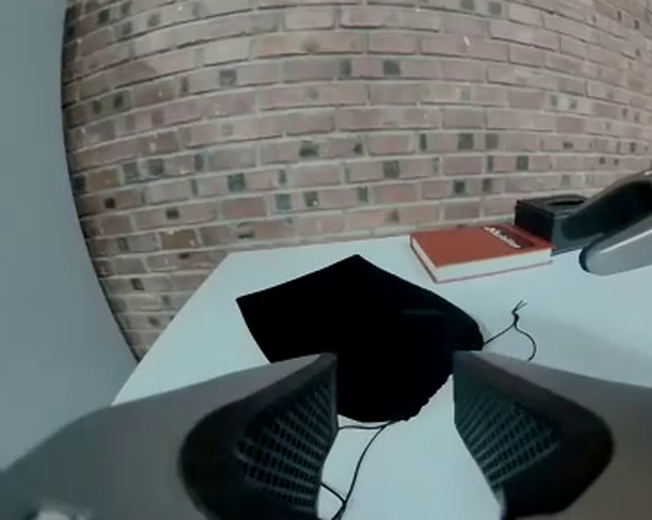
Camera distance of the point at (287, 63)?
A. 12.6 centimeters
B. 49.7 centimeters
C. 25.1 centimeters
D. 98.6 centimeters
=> B.
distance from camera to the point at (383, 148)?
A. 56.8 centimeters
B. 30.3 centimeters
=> A.
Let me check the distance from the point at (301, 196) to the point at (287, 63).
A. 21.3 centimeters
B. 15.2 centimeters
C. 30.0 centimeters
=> C.
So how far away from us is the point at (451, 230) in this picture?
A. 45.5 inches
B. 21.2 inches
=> B.
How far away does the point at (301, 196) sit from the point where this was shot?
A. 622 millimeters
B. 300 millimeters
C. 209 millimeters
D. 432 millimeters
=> A.
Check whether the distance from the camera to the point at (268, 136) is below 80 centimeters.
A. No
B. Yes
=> B.
